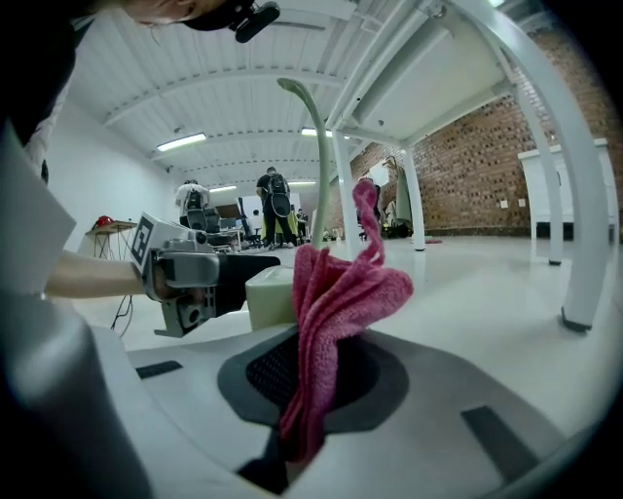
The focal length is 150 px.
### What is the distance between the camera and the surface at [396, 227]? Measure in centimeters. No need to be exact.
235 cm

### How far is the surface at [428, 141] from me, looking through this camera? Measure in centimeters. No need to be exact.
174 cm

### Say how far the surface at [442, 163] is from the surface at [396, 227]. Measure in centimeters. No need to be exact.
130 cm

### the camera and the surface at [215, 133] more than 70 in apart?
yep

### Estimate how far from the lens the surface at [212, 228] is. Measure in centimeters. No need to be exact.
303 cm

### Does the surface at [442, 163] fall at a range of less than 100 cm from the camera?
nope

